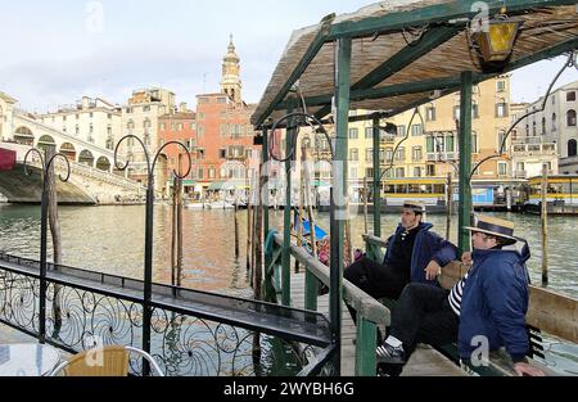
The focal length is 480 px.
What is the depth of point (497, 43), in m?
2.963
